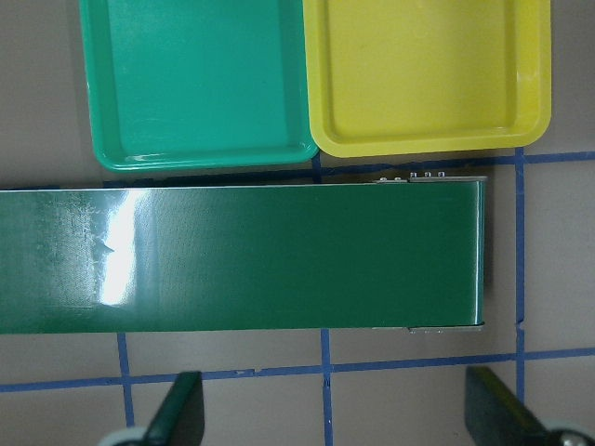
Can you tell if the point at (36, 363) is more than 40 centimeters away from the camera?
Yes.
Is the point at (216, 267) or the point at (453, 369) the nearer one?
That would be the point at (216, 267).
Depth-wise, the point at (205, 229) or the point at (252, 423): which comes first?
The point at (205, 229) is nearer the lens.
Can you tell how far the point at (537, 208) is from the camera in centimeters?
Close to 51.1 centimeters.
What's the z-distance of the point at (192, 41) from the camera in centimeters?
About 48.8 centimeters.
